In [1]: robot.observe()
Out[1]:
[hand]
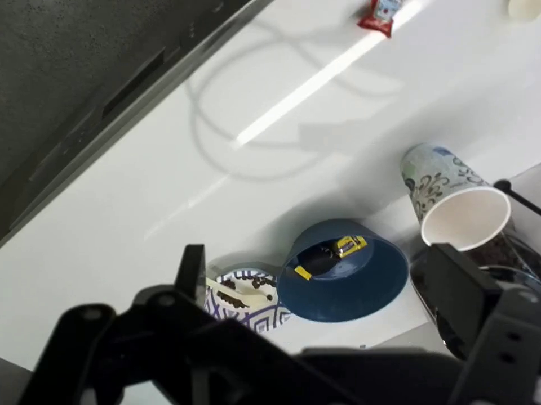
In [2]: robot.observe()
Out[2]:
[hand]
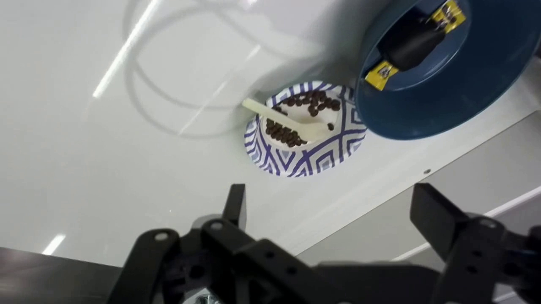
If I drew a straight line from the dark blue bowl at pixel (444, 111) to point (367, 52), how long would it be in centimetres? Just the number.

13.2

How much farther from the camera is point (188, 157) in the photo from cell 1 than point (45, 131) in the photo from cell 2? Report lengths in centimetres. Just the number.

16.3

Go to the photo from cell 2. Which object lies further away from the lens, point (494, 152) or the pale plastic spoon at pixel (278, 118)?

point (494, 152)

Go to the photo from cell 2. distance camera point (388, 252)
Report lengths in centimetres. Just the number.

60.3

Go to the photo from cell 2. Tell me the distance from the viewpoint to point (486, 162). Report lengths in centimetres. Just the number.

50.4

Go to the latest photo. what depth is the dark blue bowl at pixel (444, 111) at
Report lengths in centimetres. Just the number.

34.5

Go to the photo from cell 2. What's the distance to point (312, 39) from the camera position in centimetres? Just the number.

31.8

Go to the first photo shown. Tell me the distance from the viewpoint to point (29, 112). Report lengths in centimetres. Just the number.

145.7

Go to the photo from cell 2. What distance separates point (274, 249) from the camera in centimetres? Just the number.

9.4

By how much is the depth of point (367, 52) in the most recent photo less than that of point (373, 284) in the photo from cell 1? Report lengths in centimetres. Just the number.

32.4

